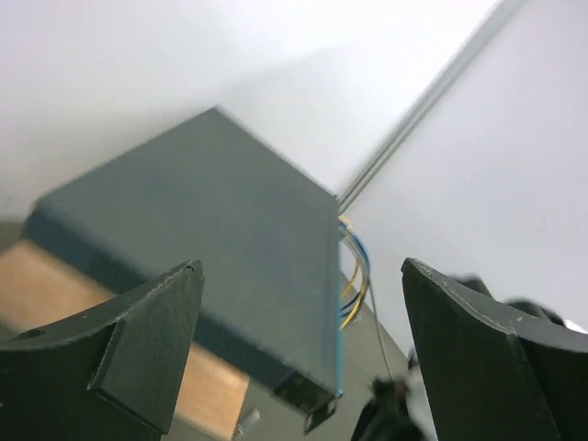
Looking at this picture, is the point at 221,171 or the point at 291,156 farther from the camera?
the point at 291,156

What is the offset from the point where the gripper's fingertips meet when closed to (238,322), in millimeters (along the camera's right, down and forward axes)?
(-52, 67, 155)

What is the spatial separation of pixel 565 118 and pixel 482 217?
0.934 feet

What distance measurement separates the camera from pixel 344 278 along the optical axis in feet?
3.709

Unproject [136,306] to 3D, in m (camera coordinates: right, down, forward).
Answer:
(-0.043, 0.023, 0.095)

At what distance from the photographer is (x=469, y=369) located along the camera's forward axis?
8.8 cm

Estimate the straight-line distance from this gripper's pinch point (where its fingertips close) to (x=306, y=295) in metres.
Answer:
0.257

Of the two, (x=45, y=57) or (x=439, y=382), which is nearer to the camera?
(x=439, y=382)

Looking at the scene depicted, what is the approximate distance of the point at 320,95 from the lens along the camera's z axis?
79.3 centimetres

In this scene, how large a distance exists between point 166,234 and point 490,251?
0.830 m

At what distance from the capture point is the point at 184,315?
12.7cm

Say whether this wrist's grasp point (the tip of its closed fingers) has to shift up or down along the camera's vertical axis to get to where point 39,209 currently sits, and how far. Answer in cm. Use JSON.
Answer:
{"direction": "up", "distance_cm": 2.7}

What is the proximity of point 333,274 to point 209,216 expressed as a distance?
0.178m

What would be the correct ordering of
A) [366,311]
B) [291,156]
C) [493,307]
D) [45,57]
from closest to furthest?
[493,307], [45,57], [291,156], [366,311]

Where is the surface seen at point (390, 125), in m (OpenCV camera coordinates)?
(0.268, -0.278, 1.040)

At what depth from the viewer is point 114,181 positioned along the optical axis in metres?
0.339

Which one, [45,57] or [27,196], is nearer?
[45,57]

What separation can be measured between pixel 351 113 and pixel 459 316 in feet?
2.837

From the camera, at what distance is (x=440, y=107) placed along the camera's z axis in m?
0.997

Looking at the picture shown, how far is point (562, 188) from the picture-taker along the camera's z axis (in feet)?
2.661

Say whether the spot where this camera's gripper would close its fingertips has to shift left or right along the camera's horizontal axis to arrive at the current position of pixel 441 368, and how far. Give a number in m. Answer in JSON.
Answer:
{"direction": "right", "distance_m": 0.042}

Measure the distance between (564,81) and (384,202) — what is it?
0.523 meters

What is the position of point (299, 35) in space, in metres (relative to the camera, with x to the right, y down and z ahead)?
(0.002, -0.343, 0.658)

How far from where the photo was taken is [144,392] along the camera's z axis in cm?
9.6

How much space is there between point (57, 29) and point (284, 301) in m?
0.448

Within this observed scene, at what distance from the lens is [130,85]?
554mm

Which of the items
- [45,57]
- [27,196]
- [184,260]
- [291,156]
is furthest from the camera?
[291,156]
